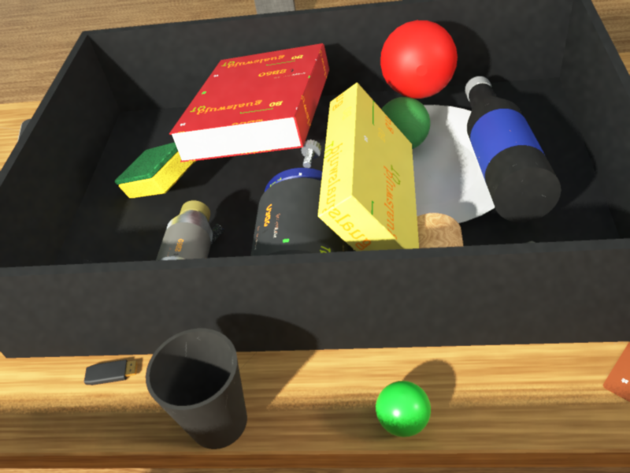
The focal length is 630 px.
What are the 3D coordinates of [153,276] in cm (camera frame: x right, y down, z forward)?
(-12.9, 3.2, 50.4)

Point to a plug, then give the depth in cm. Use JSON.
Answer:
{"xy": [109, 372], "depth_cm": 57.3}

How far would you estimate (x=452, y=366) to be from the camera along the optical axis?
1.774 ft

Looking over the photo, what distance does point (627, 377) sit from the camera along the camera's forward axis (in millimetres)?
513

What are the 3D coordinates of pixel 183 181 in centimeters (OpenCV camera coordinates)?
(-15.6, -6.5, 75.1)

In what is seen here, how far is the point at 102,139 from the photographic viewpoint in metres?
0.813

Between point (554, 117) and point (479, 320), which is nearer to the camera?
point (479, 320)

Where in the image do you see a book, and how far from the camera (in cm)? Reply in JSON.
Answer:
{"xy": [253, 105], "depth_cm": 63.8}

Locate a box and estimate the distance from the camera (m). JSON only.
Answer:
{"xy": [368, 176], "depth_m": 0.544}

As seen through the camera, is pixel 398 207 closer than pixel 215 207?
Yes

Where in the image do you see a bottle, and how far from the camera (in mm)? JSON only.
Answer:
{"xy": [509, 156], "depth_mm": 579}

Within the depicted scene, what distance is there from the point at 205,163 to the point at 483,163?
1.100ft

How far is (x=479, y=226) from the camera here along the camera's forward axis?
642 mm

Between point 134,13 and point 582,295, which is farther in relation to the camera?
point 134,13

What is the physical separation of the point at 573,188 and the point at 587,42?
160mm

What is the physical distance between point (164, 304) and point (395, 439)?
0.219 meters

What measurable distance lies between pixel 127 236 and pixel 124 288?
194 mm

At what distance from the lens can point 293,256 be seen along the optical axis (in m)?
0.489

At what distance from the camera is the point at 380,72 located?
2.637ft

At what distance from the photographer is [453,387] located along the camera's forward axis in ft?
1.731

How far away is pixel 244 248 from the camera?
26.11 inches
